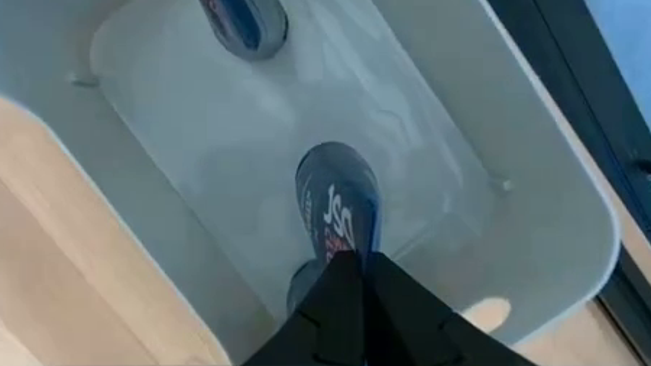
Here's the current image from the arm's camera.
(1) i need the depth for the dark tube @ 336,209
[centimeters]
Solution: 13.1 centimeters
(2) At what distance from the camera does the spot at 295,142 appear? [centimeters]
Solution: 21.7 centimeters
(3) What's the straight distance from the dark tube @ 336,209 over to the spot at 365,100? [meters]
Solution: 0.096 meters
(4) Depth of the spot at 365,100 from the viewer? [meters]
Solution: 0.215 meters
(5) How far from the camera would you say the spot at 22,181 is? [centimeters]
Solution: 22.0 centimeters
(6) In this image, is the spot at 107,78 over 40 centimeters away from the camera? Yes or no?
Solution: no
